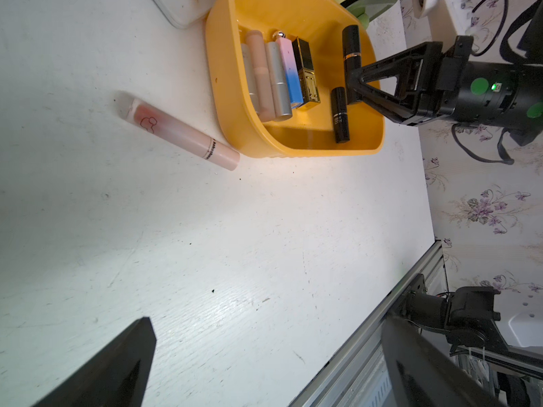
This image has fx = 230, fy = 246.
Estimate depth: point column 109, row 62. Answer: ~16.8 cm
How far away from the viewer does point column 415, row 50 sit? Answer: ~23.3 cm
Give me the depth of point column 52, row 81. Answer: ~14.7 cm
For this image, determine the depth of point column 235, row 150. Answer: ~22.0 cm
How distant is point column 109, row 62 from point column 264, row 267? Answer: ~21.0 cm
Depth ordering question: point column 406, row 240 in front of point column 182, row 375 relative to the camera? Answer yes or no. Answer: No
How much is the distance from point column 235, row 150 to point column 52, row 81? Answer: ~13.0 cm
